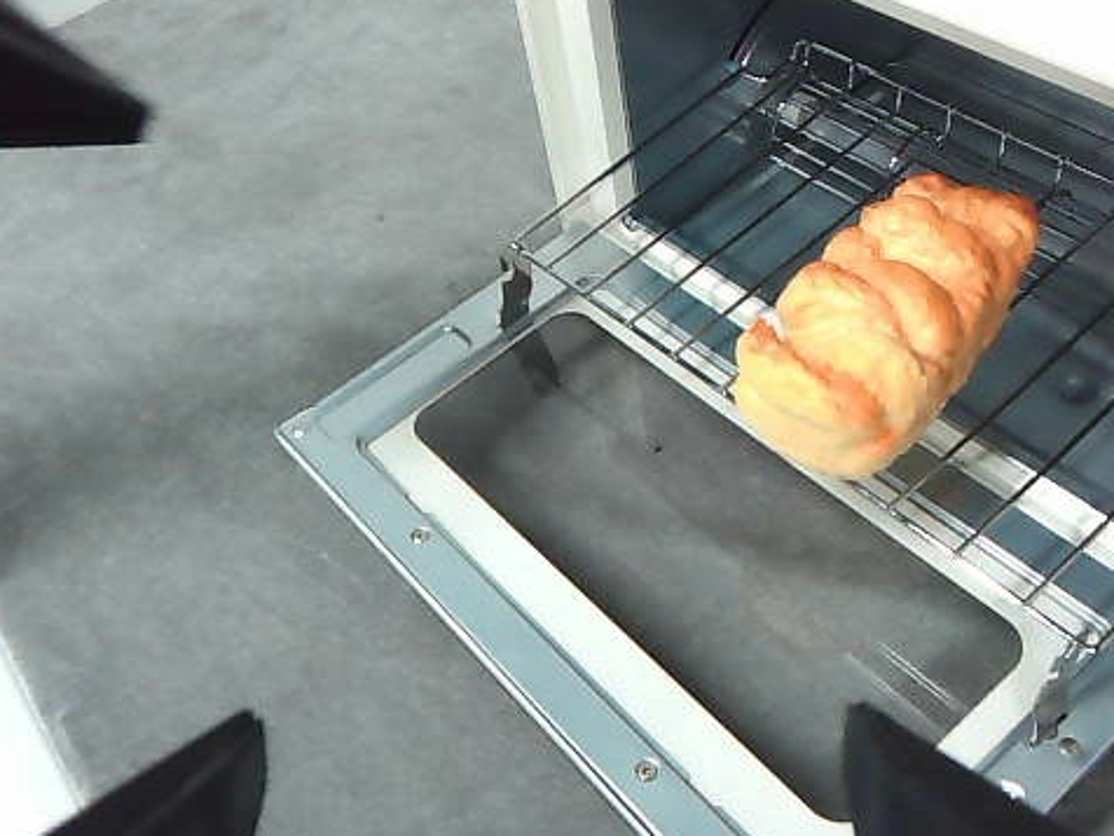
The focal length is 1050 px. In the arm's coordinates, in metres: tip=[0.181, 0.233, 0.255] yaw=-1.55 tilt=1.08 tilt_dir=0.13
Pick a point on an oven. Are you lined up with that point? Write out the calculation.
Oven: at (682, 598)
Where the gripper would land if lowered straight down: below the image
Error right in the image ~ 0.005 m
Error up in the image ~ 0.167 m
Image right, in the arm's axes = (cos(yaw), sin(yaw)) = (cos(-1.55), sin(-1.55)) = (0.021, -1.000)
Image up, in the arm's axes = (-sin(yaw), cos(yaw)) = (1.000, 0.021)
Move = error right * image right + error up * image up = 0.005 * (0.021, -1.000) + 0.167 * (1.000, 0.021) = (0.167, -0.001) m
Goal = tip + move = (0.181, 0.233) + (0.167, -0.001) = (0.348, 0.232) m
Distance to move = sqrt(0.167**2 + (-0.001)**2) = 0.167 m
Lined up (within 0.02 m)? 0.167 >= 0.02, so no
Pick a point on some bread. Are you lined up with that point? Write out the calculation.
Bread: at (878, 329)
Where the gripper would land if lowered straight down: below the image
Error right in the image ~ 0.073 m
Error up in the image ~ 0.171 m
Image right, in the arm's axes = (cos(yaw), sin(yaw)) = (cos(-1.55), sin(-1.55)) = (0.021, -1.000)
Image up, in the arm's axes = (-sin(yaw), cos(yaw)) = (1.000, 0.021)
Move = error right * image right + error up * image up = 0.073 * (0.021, -1.000) + 0.171 * (1.000, 0.021) = (0.173, -0.069) m
Goal = tip + move = (0.181, 0.233) + (0.173, -0.069) = (0.354, 0.164) m
Distance to move = sqrt(0.173**2 + (-0.069)**2) = 0.186 m
Lined up (within 0.02 m)? 0.186 >= 0.02, so no
